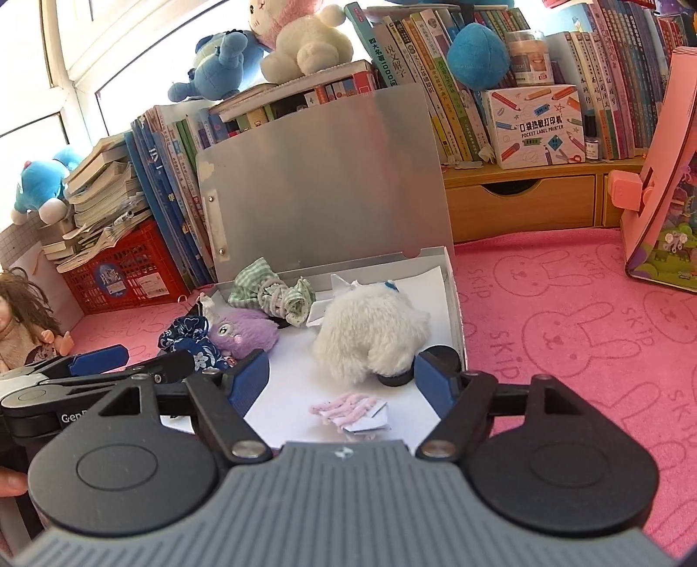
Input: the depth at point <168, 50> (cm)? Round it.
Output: Approx. 50cm.
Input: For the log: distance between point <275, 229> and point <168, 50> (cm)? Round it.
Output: Approx. 53cm.
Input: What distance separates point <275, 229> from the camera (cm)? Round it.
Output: Approx. 40cm.
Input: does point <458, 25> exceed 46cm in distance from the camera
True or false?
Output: False.
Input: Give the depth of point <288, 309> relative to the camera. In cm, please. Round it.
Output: Approx. 33cm.
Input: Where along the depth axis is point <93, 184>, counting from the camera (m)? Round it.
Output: Approx. 0.40m.
